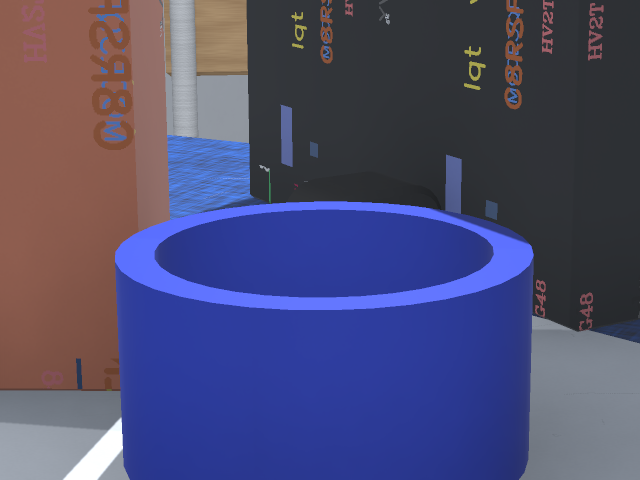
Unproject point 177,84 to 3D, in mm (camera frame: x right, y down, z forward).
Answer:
(-158, -173, 1791)

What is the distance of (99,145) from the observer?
15.60 inches

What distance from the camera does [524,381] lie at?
352 mm

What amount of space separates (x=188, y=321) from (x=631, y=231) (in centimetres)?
17.6

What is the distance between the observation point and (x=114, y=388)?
0.41 meters

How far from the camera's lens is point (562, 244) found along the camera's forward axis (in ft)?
1.50

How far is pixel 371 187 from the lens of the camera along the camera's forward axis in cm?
48.6

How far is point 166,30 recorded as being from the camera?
5.859 ft

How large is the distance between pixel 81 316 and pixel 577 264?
0.461 ft

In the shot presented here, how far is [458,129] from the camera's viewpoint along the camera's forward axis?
1.623 feet

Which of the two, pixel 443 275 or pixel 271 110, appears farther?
pixel 271 110

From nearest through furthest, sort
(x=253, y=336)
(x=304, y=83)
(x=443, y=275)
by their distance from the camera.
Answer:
(x=253, y=336)
(x=443, y=275)
(x=304, y=83)

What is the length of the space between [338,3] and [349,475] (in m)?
0.26

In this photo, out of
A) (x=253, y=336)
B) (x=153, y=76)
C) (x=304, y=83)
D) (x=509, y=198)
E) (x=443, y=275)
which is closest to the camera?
(x=253, y=336)

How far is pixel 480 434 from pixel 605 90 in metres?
0.14

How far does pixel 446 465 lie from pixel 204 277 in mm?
87

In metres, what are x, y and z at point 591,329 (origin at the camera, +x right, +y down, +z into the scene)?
(0.078, 0.026, 0.461)

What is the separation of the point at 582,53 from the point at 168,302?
162 mm

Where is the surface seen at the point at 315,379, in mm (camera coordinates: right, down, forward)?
(-1, 28, 320)

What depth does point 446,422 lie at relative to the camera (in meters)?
0.33

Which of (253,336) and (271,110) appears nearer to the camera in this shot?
(253,336)

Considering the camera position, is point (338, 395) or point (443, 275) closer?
point (338, 395)

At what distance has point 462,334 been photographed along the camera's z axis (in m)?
0.33
